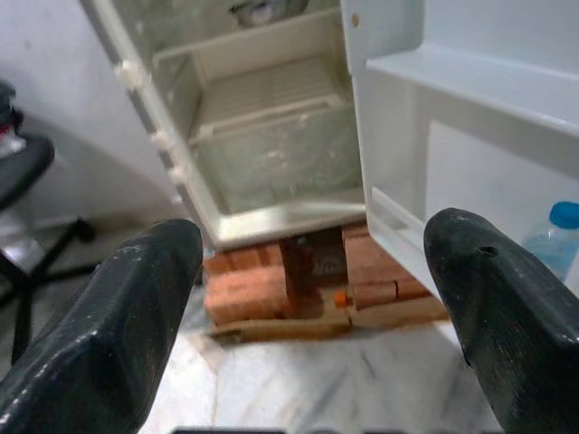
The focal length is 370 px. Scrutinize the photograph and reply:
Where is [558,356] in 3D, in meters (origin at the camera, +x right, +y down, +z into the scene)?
(0.042, 0.022, 0.057)

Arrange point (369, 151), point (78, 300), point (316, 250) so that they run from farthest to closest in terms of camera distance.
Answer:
point (316, 250) → point (369, 151) → point (78, 300)

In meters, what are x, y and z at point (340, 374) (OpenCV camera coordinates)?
(0.113, 0.360, 0.836)

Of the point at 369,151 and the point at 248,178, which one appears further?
the point at 248,178

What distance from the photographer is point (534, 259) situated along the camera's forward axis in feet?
0.232

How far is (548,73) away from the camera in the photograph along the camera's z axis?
31.2 centimetres

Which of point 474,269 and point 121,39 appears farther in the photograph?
point 121,39

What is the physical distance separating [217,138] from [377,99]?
392 millimetres

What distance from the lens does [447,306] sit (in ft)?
0.296

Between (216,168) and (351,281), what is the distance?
1.305 feet

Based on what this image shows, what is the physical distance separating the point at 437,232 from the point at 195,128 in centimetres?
77.9

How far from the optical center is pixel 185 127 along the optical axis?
0.815 metres

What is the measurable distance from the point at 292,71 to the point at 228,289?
0.547 meters

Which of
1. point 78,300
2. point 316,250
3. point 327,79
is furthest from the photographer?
point 316,250

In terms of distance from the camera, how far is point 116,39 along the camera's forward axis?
0.586 metres

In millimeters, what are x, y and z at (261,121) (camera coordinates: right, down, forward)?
(-60, -197, 772)

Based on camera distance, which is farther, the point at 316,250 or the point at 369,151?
the point at 316,250

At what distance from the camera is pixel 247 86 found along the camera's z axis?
875mm

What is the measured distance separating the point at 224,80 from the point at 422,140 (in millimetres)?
575

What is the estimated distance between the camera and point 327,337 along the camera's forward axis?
2.950 ft

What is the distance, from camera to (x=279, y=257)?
3.026ft

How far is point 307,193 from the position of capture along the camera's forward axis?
0.912 m

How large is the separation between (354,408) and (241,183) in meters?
0.559
